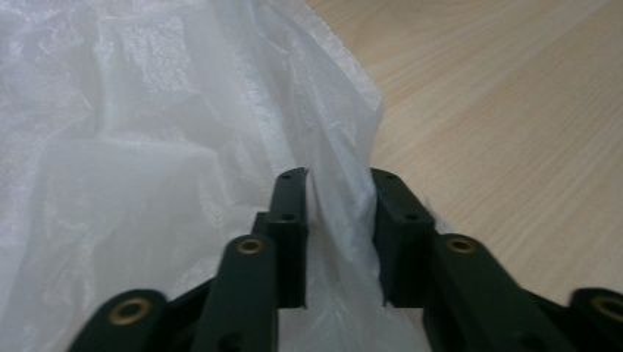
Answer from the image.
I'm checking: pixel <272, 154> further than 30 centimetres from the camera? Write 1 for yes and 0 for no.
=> 0
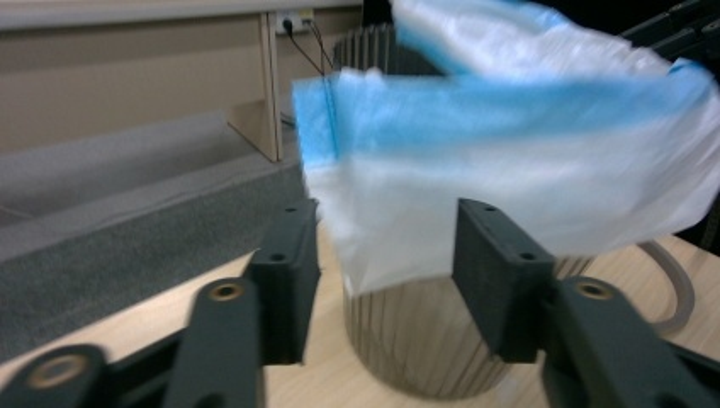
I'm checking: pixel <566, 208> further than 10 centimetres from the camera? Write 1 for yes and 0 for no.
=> 1
